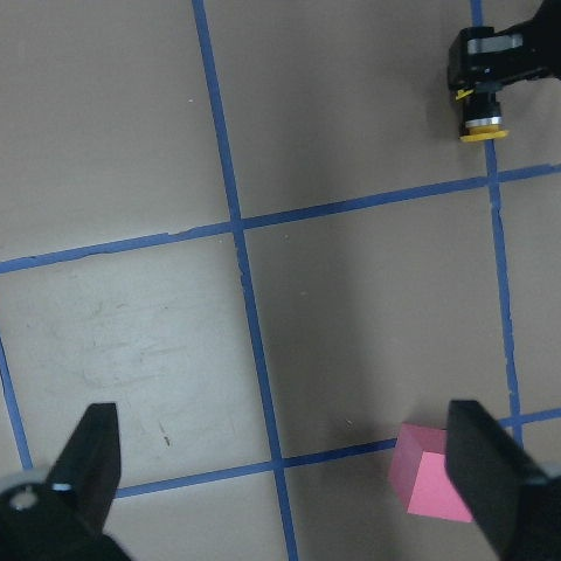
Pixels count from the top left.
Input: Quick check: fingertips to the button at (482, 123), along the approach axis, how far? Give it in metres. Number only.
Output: 0.332
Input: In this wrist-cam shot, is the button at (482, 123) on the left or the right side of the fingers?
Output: right
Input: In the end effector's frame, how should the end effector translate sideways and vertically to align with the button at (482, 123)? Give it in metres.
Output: right by 0.182, up by 0.104
